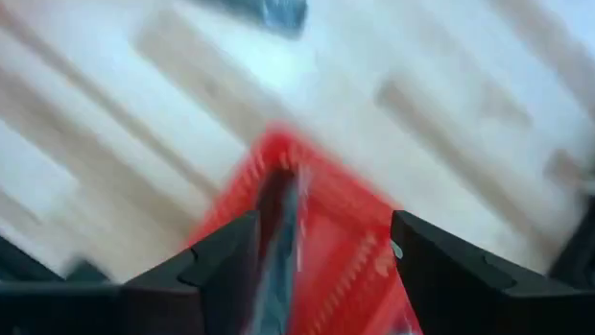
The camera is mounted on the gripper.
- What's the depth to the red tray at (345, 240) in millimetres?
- 232 mm
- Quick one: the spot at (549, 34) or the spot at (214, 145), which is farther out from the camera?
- The spot at (549, 34)
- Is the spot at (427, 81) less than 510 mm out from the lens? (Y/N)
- Y
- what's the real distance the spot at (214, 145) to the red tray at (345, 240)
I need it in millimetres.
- 117 mm
